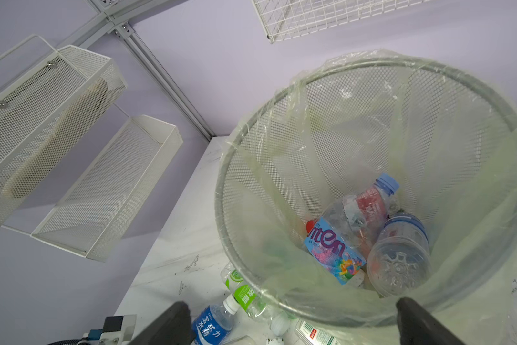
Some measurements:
Operator: Of the gripper's right or left sides in the wrist camera view, which one has the blue cap @ (385, 180)?
Robot: Right
Operator: Scrolling through this picture from its upper end, which of the blue cap @ (385, 180) or the light-blue label @ (336, 255) do you come across first?
Robot: The blue cap
